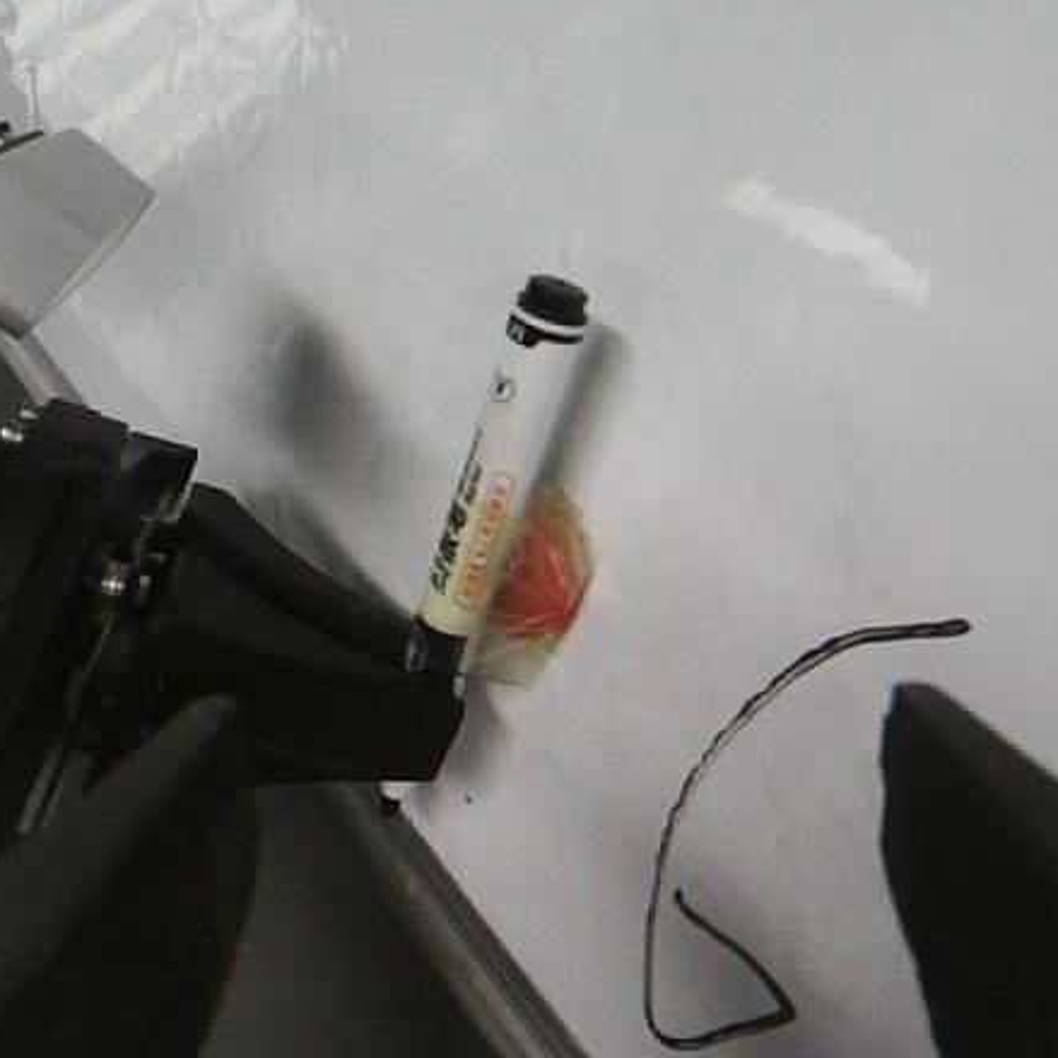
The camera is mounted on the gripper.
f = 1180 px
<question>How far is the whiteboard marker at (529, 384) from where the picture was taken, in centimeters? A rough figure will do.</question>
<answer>About 23 cm.</answer>
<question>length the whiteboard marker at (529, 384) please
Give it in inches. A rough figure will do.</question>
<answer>Maybe 4 in.</answer>
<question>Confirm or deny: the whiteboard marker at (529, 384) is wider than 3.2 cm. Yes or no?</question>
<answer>No.</answer>
